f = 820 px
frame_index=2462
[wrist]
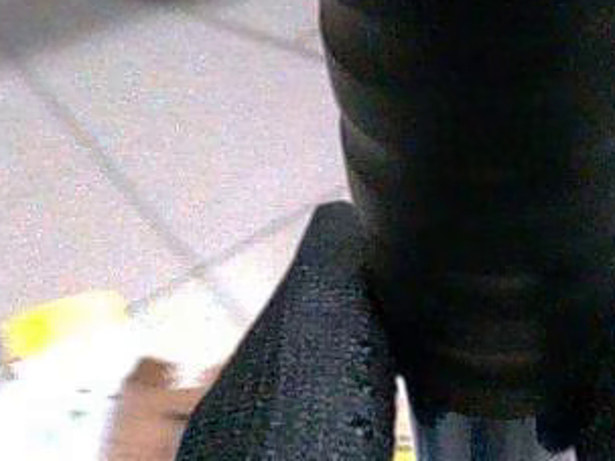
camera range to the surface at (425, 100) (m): 0.056
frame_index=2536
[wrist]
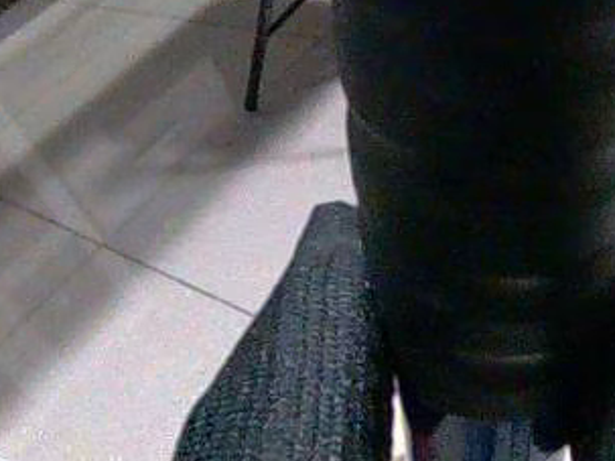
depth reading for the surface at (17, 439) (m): 1.052
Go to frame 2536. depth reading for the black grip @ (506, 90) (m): 0.054
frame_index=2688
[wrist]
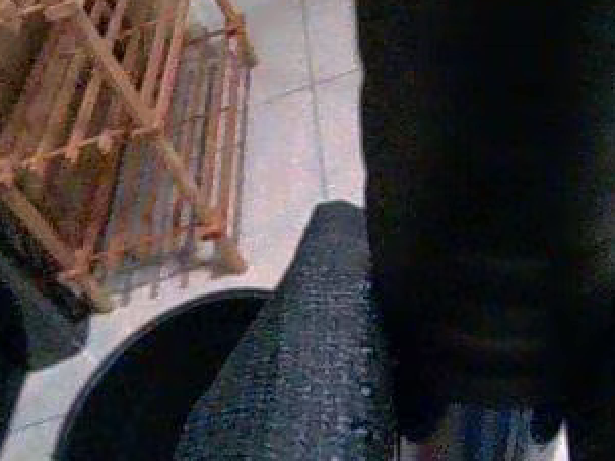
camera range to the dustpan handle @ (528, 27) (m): 0.053
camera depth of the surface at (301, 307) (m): 0.074
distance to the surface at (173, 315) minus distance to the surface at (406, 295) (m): 0.711
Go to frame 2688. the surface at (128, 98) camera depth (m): 0.959
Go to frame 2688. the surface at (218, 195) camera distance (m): 1.299
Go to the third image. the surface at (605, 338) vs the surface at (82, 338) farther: surface at (82, 338)
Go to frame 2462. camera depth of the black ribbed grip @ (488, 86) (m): 0.054
